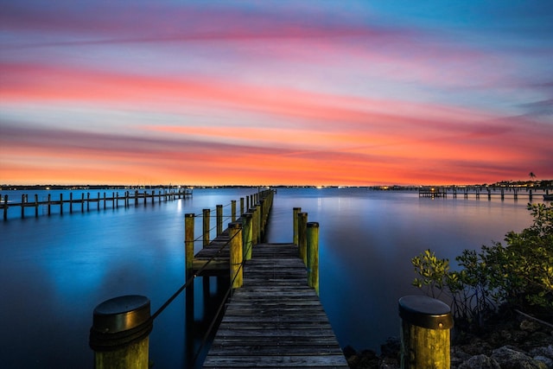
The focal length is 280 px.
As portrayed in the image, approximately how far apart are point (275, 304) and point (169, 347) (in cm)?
421

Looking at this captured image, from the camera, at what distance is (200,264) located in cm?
912

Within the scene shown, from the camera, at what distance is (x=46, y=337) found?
7.85 m

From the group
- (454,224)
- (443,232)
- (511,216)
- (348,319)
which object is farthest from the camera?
(511,216)

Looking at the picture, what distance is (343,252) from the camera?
1795 centimetres

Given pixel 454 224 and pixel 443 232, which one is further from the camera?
pixel 454 224

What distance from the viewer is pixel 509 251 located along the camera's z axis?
20.8ft

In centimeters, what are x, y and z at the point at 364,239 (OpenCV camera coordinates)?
(670, 423, 2175)

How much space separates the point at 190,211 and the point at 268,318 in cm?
4039

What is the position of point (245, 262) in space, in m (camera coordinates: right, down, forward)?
(-0.90, 2.29, 8.38)

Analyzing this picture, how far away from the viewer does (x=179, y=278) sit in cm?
1270

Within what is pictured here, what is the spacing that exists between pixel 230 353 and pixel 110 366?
2.93 m

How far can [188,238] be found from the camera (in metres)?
9.36

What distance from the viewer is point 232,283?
610 centimetres

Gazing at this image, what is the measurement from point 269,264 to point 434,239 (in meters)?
17.7

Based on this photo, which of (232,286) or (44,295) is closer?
(232,286)

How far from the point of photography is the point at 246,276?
727 cm

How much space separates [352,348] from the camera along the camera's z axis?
738 centimetres

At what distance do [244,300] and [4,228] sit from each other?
31.0m

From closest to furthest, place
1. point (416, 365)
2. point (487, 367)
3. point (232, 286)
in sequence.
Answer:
point (416, 365) < point (487, 367) < point (232, 286)

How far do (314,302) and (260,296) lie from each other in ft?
3.68

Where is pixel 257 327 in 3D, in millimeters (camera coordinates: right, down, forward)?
(-305, 2353, 4668)

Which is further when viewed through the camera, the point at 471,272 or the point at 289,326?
the point at 471,272
